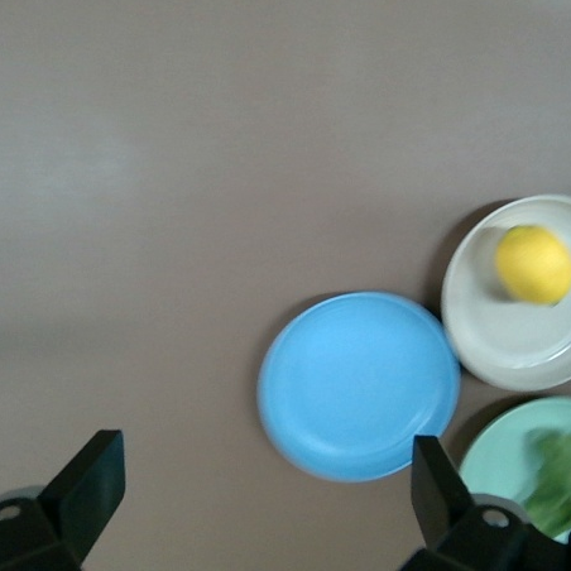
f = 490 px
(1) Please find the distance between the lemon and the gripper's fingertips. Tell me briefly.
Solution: Close to 344 mm.
